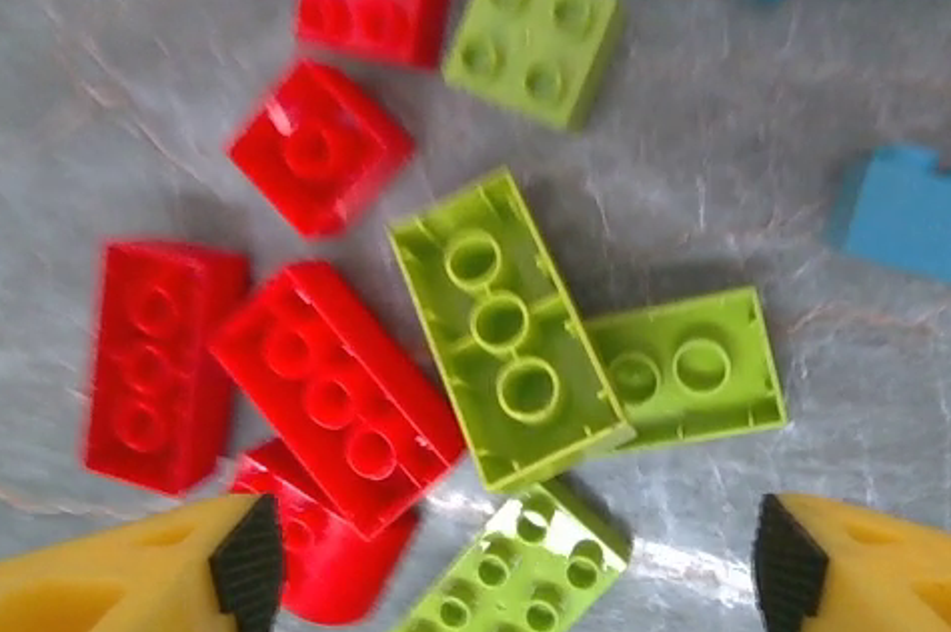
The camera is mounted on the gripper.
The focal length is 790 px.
Query: Suppose a calibration error shifted a marker from the lone blue brick near [935, 221] to the small lime green brick near [507, 573]. In which direction is the shift, left or right?
Result: left
Query: Turning the picture a quarter turn counterclockwise, is the small lime green brick near [507, 573] then below or above the lone blue brick near [935, 221]?
Result: below
